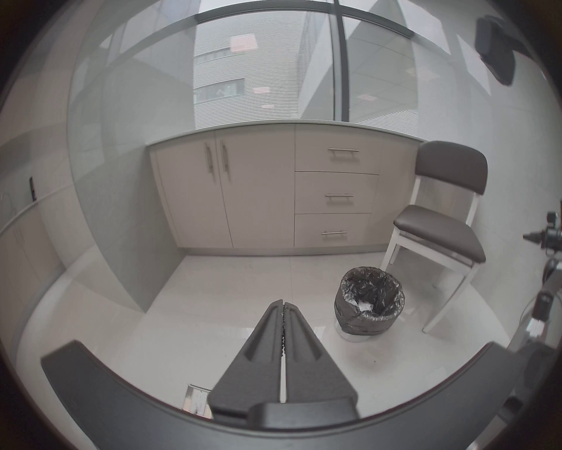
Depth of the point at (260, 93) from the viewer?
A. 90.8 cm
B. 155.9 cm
A.
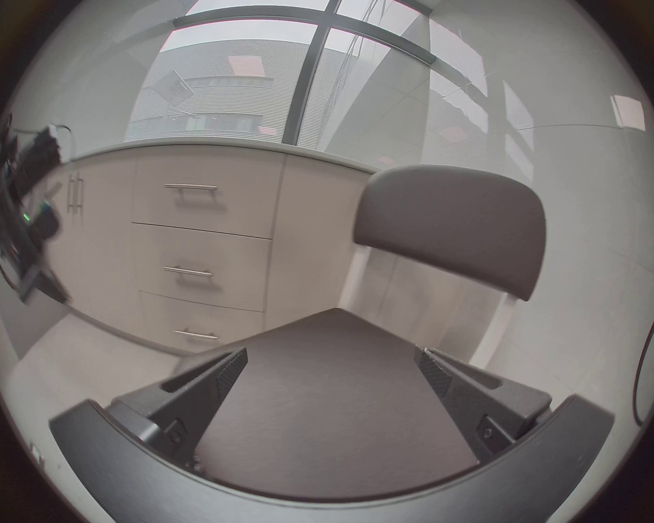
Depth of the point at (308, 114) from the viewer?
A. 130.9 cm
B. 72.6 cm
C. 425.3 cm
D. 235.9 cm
B.
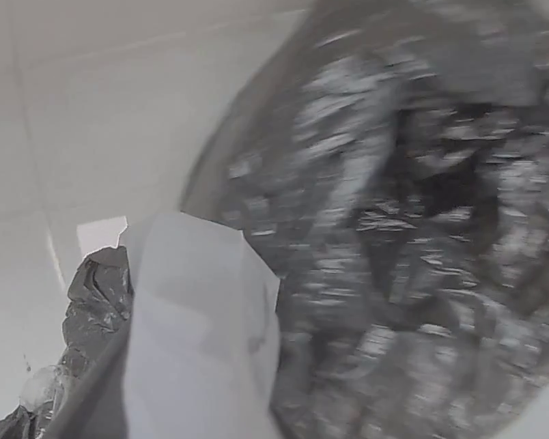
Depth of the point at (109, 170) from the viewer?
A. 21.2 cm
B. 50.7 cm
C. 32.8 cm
C.
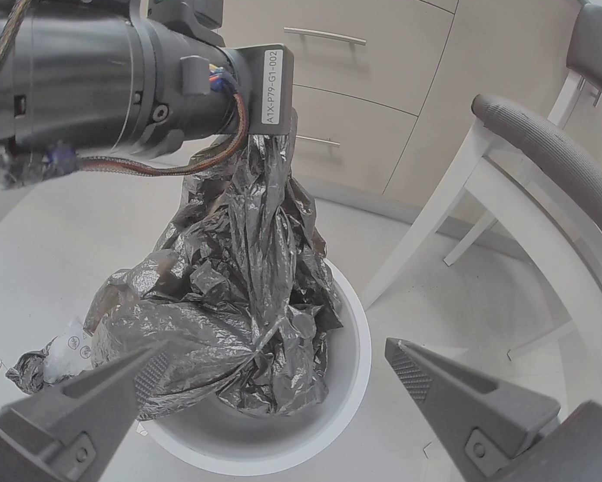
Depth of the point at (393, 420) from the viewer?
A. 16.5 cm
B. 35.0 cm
B.
